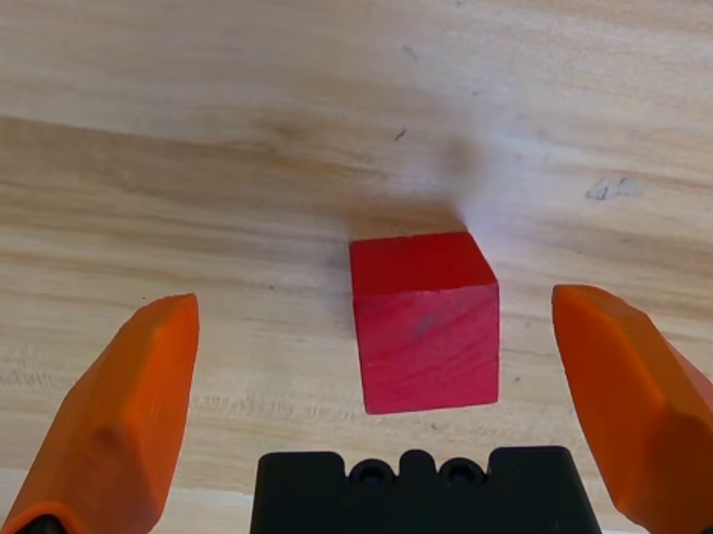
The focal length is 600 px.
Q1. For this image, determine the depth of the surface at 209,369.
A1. 21.7 cm

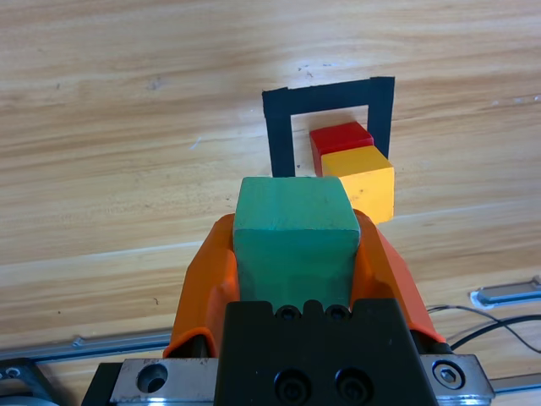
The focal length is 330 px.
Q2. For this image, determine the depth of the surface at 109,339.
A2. 37.2 cm

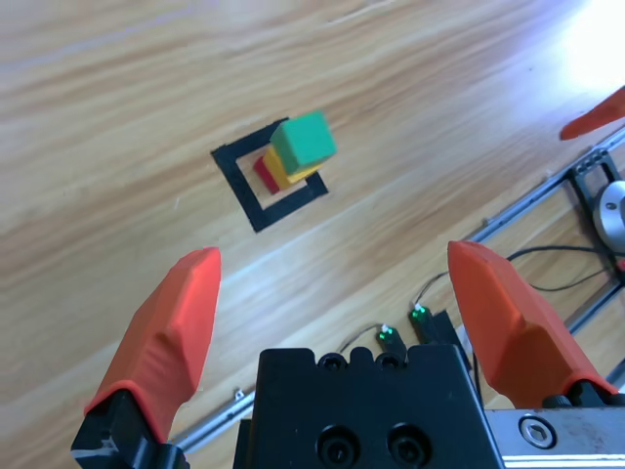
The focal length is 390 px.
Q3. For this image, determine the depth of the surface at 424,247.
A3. 49.5 cm

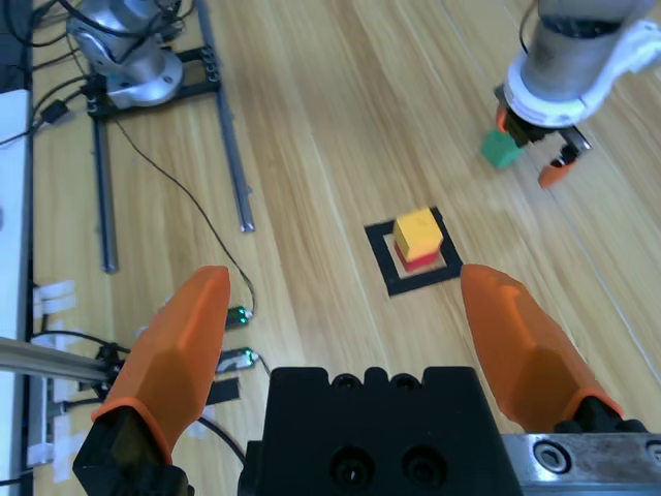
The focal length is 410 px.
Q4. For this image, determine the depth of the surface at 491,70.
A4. 62.8 cm

